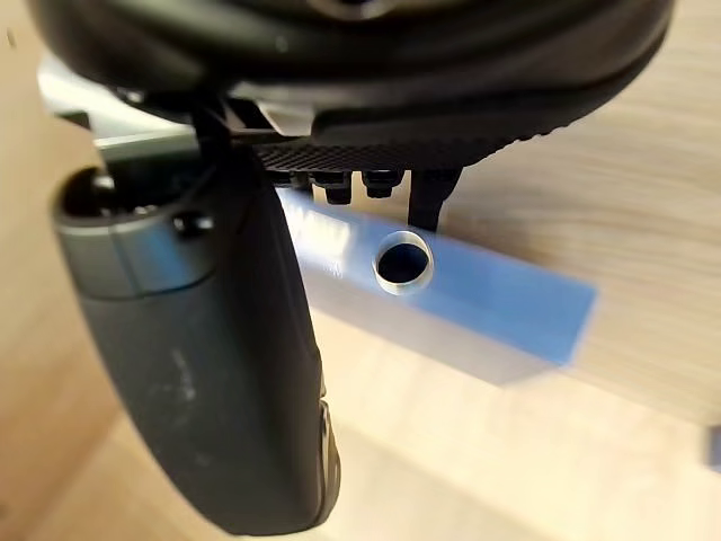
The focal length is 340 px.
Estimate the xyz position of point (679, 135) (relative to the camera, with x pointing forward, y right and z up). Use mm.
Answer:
(109, 101, 44)

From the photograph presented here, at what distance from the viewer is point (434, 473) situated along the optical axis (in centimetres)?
28.6

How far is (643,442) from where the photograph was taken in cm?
26.9

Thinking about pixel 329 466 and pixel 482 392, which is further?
pixel 482 392

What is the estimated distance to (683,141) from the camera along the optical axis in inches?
4.31

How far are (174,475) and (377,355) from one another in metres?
0.281

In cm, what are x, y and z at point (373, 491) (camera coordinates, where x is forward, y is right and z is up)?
(28.8, 0.6, -18.4)

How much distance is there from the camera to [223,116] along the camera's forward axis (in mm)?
54

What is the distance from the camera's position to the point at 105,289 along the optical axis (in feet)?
0.158

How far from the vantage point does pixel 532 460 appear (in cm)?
27.9

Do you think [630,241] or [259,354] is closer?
[259,354]

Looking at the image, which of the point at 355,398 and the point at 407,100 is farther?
the point at 355,398

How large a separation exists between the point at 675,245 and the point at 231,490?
0.589ft

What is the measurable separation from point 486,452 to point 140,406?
297 mm

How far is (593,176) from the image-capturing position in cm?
13.3

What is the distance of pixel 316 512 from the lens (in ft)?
0.276
